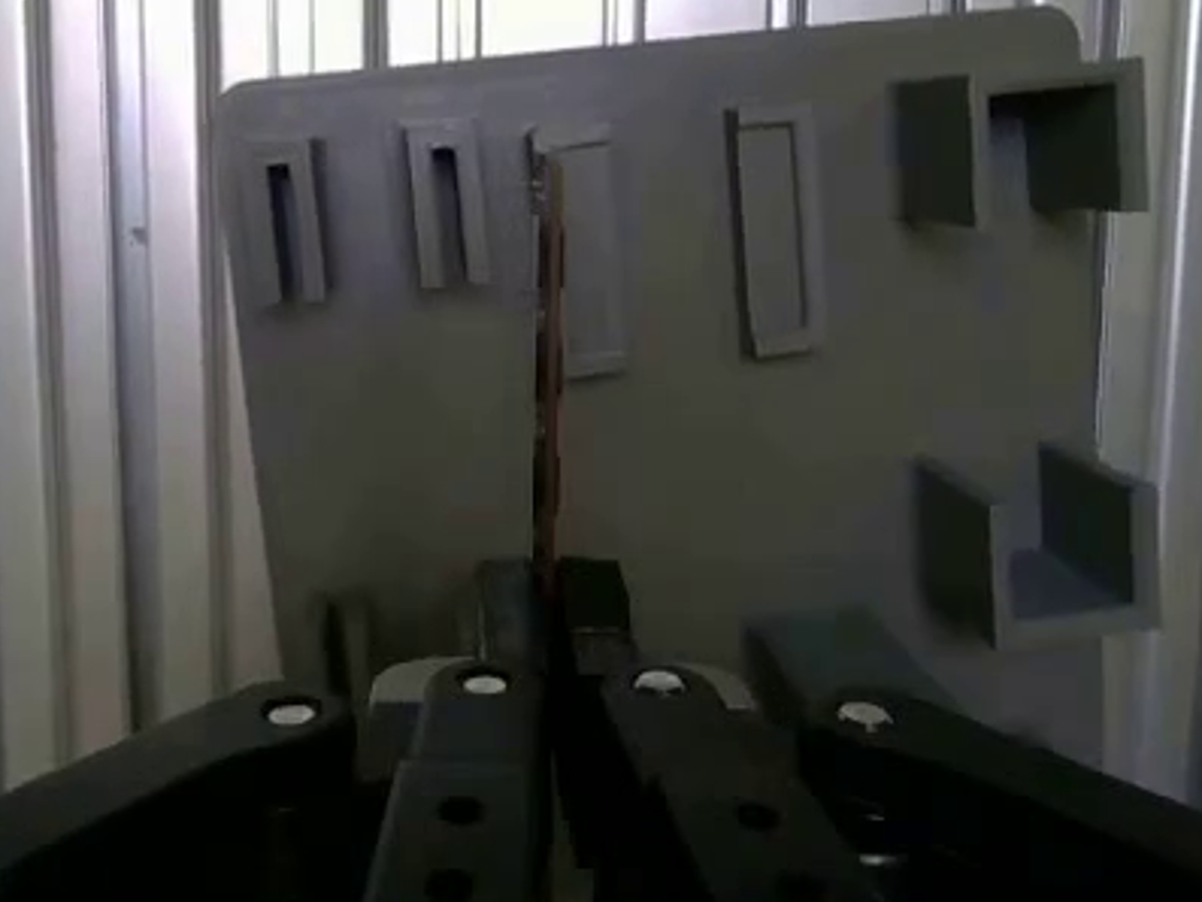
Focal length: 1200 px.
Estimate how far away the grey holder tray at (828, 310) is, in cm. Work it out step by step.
Real span ≈ 20.7 cm
Edges: (251, 409), (1092, 383)
Span in the image = √((1092 - 251)² + (409 - 383)²) = 841 px
Depth = focal length × real span / span in the image = 1200 × 20.7 / 841 = 29.5 cm
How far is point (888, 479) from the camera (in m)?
0.29
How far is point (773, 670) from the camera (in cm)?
28.8
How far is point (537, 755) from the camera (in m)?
0.11
